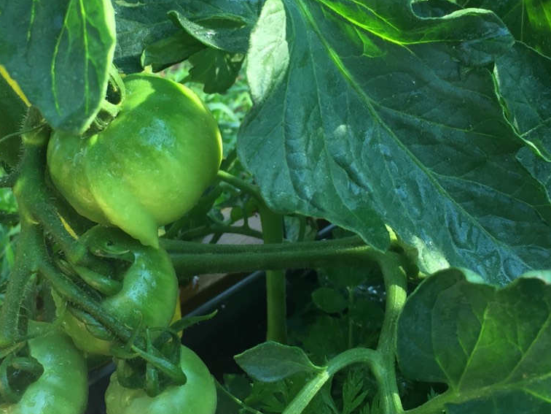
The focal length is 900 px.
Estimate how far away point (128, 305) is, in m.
0.216
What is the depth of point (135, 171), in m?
0.206
